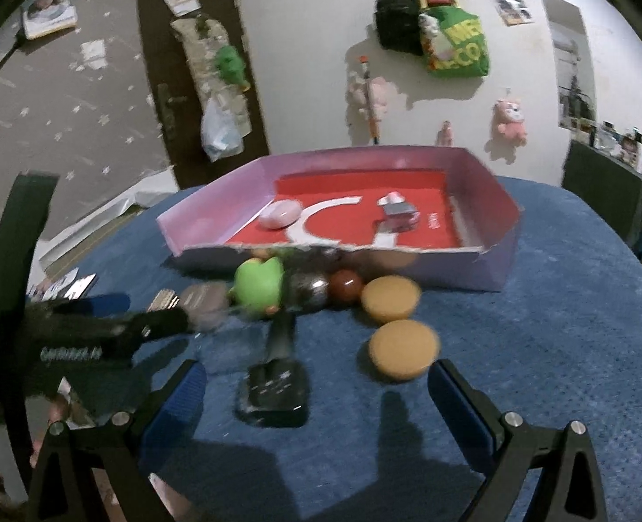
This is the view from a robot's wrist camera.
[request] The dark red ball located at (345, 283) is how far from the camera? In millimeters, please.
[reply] 184 millimeters
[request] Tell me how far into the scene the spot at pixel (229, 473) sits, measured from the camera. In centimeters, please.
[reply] 10.0 centimeters
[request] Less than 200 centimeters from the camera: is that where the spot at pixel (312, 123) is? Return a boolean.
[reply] True
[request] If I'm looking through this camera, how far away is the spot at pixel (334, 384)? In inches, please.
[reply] 5.5 inches
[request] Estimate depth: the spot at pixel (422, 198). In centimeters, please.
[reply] 32.7 centimeters
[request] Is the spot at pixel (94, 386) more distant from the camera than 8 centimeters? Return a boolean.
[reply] True
